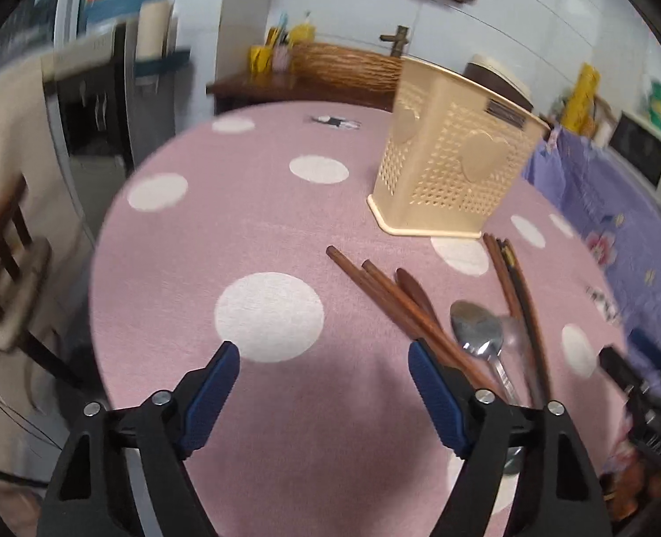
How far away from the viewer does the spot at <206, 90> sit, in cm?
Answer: 60.5 centimeters
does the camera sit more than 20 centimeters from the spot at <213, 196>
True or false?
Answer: True
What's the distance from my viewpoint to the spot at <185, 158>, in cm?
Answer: 28.7 centimeters
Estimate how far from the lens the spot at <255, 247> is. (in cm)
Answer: 20.8 centimeters
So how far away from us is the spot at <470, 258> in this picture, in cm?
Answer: 25.0 centimeters
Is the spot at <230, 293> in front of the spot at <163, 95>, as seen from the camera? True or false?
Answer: True
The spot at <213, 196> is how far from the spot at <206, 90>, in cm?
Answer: 62.8 centimeters
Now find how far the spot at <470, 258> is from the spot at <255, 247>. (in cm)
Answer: 20.7 centimeters
